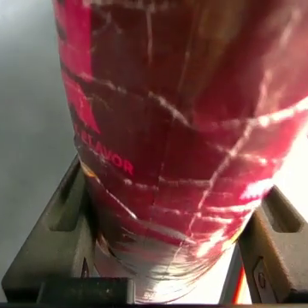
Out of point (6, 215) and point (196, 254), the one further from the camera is point (6, 215).
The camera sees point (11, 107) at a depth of 17.8 centimeters.
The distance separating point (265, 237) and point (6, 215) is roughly 12.8 centimeters.
